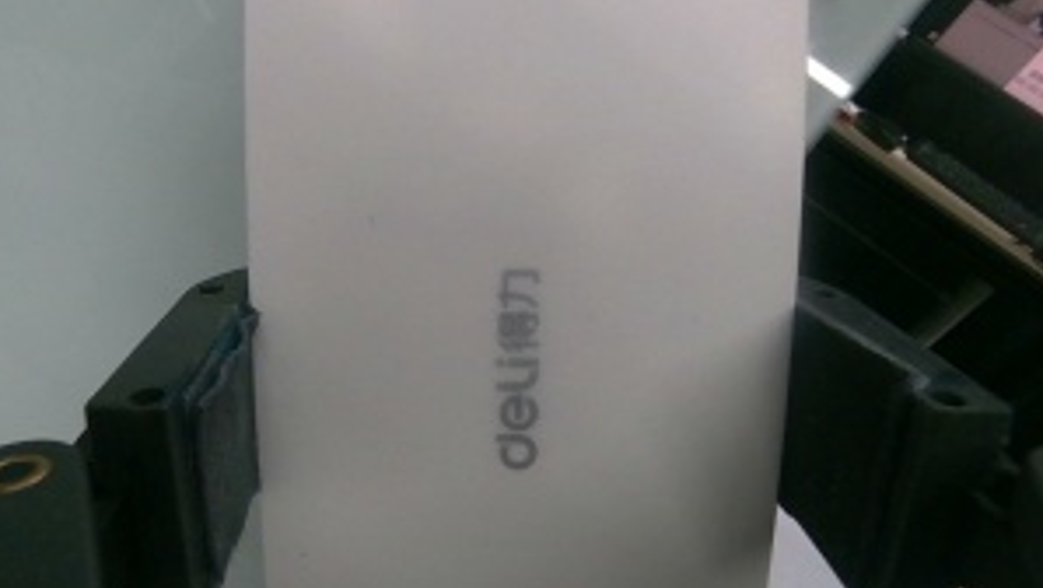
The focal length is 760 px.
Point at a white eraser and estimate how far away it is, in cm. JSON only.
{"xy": [519, 232], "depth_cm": 8.6}
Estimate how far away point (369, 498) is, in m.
0.09
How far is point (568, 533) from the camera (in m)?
0.09
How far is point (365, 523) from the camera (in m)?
0.09
